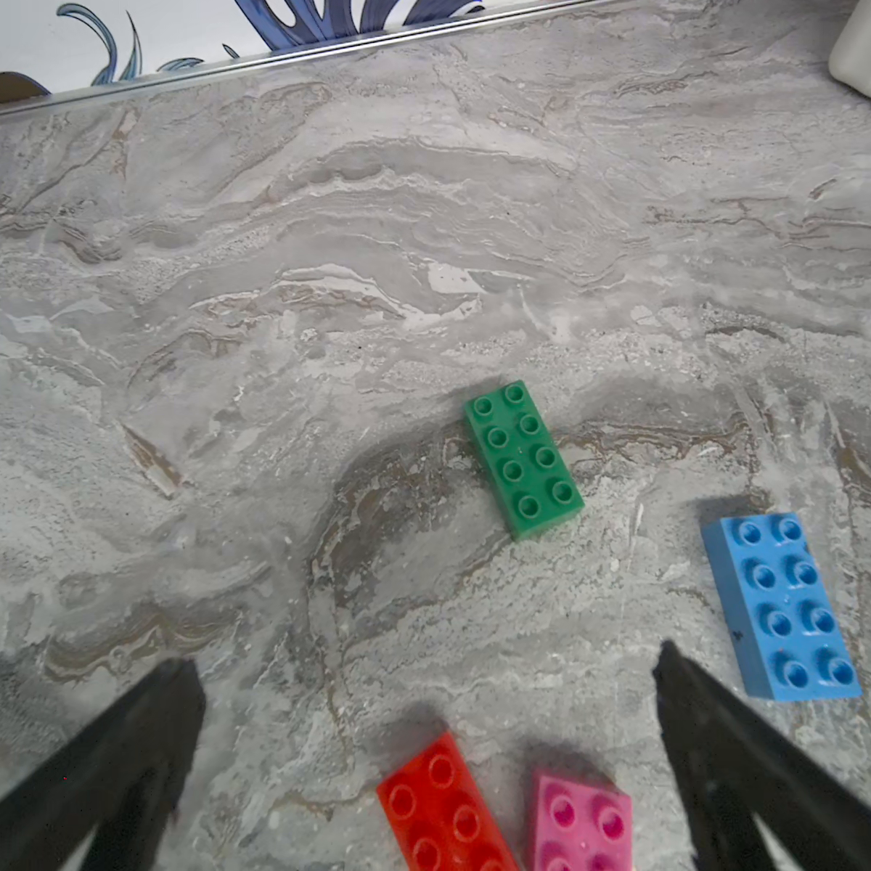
(1) The green brick @ <537, 494>: how long?
Solution: 0.064 m.
(2) Any idea how far the green brick @ <537, 494> is from the long blue brick @ <784, 630>?
Solution: 0.103 m.
(3) Give the depth of the green brick @ <537, 494> relative to the camera.
Solution: 0.214 m.
(4) depth of the pink lego brick @ <581, 827>
Solution: 0.166 m.
(5) Width across the green brick @ <537, 494>, please.
Solution: 0.032 m.
